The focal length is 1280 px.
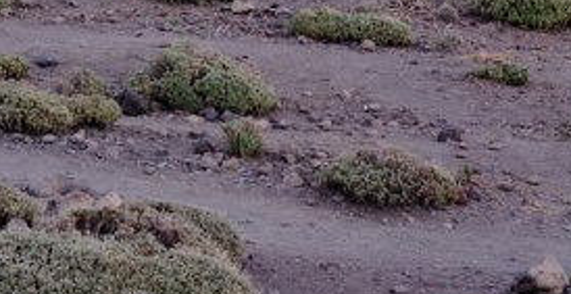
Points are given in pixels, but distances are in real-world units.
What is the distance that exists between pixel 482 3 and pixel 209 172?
5.25 metres

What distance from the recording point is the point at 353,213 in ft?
25.3

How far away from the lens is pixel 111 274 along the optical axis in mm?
5473

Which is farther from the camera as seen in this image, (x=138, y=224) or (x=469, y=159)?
(x=469, y=159)

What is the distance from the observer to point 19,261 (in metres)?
5.49

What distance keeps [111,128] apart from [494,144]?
2.70 m

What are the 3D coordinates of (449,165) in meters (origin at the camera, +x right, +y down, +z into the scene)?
(1.10, 0.13, 8.55)

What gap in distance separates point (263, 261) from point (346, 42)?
521 centimetres

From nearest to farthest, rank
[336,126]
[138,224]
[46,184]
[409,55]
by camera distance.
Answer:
[138,224] < [46,184] < [336,126] < [409,55]

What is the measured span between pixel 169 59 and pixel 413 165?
2.74 metres

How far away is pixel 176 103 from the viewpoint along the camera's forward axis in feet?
31.1

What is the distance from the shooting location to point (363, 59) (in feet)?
36.4

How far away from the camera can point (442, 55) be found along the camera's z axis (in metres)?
11.3

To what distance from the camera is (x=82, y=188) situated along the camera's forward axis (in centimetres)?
760

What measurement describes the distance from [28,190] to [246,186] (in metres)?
1.38

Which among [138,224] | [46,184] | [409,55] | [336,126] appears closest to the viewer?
[138,224]

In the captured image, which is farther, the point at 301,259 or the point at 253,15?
the point at 253,15

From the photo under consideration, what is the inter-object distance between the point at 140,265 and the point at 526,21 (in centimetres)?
747

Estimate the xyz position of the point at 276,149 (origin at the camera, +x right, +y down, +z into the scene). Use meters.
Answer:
(-0.06, 0.01, 8.70)

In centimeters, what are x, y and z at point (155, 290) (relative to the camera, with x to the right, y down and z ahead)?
(-54, 60, 550)

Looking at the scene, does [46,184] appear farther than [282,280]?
Yes

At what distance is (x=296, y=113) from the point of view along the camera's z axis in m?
9.67

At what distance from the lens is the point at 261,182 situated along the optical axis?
8.19m
